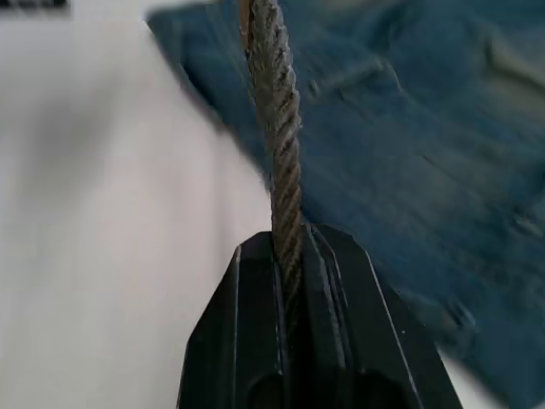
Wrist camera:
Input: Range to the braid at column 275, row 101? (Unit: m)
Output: In this image, the depth of the braid at column 275, row 101 is roughly 0.080 m.
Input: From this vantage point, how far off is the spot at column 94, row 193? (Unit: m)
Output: The distance between the lens and the spot at column 94, row 193 is 0.253 m.
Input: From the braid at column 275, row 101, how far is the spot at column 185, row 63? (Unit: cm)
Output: The vector from the braid at column 275, row 101 to the spot at column 185, row 63 has a length of 25.0 cm.
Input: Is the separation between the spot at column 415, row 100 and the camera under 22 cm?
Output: no
